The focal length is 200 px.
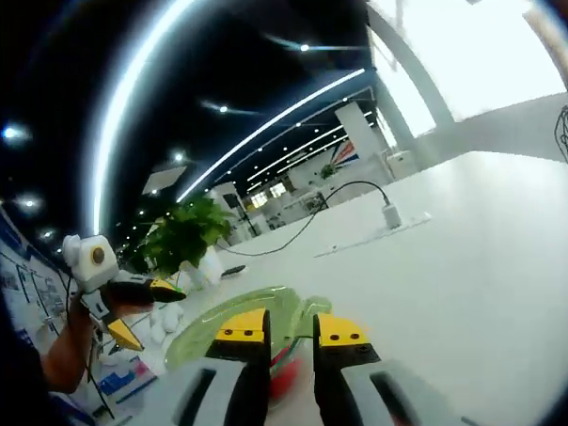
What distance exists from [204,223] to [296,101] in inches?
165.86

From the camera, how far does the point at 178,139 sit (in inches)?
132.25

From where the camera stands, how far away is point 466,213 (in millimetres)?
255

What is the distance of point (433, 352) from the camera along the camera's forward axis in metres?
0.101

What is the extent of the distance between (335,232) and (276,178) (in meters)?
5.221

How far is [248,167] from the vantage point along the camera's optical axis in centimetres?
578.2

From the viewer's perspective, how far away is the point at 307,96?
389.8 cm

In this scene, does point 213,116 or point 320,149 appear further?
point 320,149

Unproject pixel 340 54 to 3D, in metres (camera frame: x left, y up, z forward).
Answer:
(-0.995, 3.034, 2.762)

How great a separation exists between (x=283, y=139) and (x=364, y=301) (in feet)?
19.219

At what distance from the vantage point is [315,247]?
55.4 cm

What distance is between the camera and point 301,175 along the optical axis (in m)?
5.638

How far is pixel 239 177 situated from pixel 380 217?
5663mm

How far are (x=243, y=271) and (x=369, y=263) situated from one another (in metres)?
0.466

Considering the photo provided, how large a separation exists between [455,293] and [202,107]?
378.3cm

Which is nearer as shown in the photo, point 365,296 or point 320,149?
point 365,296

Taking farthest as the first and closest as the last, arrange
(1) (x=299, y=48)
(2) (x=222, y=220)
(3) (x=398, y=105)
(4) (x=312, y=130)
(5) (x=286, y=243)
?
1. (4) (x=312, y=130)
2. (3) (x=398, y=105)
3. (1) (x=299, y=48)
4. (5) (x=286, y=243)
5. (2) (x=222, y=220)

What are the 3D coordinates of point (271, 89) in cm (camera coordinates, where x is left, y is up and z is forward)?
(28.5, 236.4, 329.3)

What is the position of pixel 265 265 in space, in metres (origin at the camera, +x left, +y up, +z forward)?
(0.059, -0.166, 0.614)

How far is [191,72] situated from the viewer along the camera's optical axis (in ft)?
6.893

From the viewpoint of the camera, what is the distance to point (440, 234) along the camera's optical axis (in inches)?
10.30

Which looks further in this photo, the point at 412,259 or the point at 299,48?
the point at 299,48

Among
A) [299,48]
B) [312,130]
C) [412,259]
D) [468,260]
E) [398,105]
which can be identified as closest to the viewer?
[468,260]
